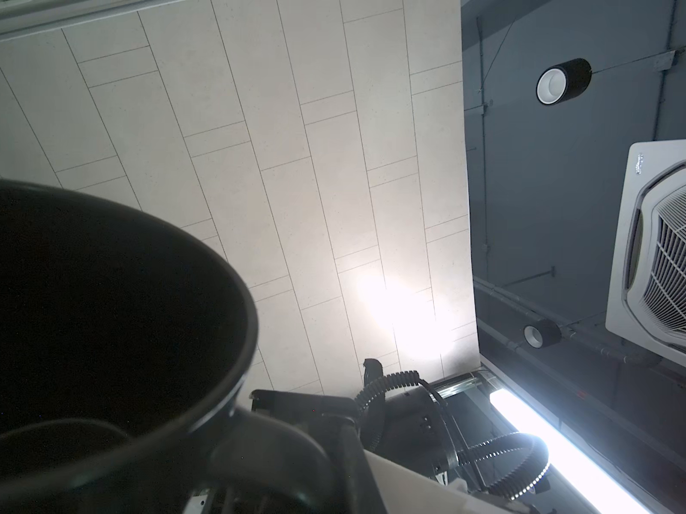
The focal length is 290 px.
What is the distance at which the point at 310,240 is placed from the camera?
0.68 metres

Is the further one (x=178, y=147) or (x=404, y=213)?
(x=404, y=213)

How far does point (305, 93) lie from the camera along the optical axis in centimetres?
60.2

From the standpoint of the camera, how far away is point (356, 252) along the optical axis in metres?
0.72

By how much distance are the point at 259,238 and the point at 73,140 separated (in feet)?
1.25

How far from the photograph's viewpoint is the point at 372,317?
787mm

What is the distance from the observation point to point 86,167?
52.1 centimetres

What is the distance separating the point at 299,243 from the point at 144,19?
0.48 metres

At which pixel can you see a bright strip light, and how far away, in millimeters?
(561, 449), 665 millimeters

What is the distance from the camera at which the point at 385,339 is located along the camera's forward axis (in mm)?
818

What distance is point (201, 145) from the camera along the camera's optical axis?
0.57 meters

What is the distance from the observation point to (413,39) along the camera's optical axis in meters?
0.64

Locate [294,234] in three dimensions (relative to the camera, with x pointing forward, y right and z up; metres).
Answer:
(0.670, -0.116, 0.047)

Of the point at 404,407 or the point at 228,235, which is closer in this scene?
the point at 404,407

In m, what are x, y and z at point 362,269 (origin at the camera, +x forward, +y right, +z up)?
(0.742, 0.046, -0.033)

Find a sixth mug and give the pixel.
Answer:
[73, 310]

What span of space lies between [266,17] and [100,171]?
1.385 ft

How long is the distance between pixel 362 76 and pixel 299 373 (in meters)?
0.69

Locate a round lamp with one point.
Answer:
(564, 81)

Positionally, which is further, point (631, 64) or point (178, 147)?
point (631, 64)
